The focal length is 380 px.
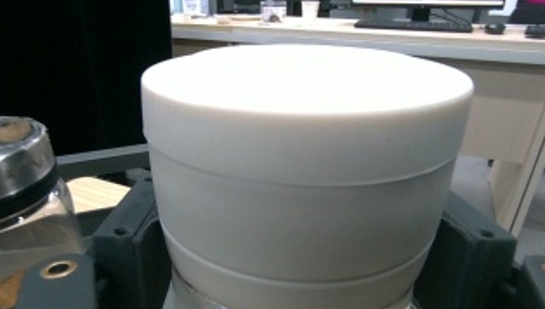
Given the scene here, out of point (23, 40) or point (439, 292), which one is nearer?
point (439, 292)

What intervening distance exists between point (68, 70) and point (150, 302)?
1.568 meters

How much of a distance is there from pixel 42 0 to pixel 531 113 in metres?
1.840

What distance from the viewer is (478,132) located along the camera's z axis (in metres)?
1.524

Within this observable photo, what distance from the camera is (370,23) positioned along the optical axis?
1833 mm

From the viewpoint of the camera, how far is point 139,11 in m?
1.305

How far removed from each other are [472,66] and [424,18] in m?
0.563

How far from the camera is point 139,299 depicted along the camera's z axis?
7.2 centimetres

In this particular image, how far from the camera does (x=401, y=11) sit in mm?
1929

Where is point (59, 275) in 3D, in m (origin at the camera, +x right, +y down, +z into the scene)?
(-0.037, 0.021, 0.062)

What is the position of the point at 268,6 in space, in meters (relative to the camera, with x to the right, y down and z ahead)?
(-0.024, -0.737, 1.907)

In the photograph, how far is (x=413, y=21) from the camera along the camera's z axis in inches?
70.95

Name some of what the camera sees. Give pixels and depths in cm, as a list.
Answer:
- white-lidded jar (308, 186): 5.4 cm

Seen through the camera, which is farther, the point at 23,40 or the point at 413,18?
the point at 413,18

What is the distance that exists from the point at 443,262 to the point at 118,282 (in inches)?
2.62

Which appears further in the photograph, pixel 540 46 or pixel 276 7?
pixel 276 7

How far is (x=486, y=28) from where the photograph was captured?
1577 mm

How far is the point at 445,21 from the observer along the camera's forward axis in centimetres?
179.3
